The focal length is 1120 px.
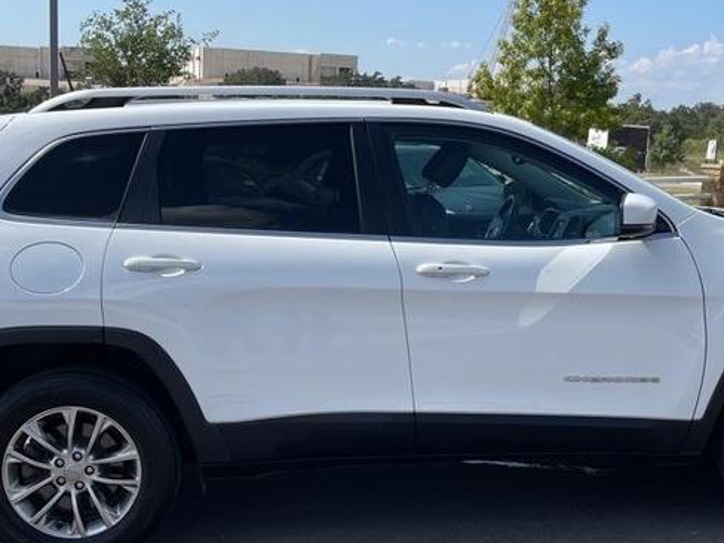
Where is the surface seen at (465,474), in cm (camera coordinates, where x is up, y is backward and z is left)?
(-102, -560, -52)

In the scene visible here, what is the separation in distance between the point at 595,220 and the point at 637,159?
28.7 m

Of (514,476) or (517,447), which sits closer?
(517,447)

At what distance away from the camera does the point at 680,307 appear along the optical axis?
4.50 meters

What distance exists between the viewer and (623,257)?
4498 millimetres

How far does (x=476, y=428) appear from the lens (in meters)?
4.48

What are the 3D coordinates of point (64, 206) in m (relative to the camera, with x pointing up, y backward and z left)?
(0.25, -4.46, 1.17)

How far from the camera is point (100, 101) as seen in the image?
4862 mm

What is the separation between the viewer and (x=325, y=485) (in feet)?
18.1

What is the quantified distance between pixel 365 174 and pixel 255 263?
1.95 feet

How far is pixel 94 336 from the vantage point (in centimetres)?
434

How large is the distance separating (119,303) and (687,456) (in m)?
2.40

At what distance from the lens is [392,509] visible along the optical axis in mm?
5110

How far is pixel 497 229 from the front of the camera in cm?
461

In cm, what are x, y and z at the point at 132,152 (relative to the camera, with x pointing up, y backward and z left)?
(48, -453, 92)

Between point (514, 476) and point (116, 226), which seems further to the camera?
point (514, 476)

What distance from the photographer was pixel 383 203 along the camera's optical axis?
4.54m

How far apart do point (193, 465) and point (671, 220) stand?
2222mm

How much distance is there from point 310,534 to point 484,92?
2794 centimetres

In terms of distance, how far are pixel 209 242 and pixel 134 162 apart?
46cm
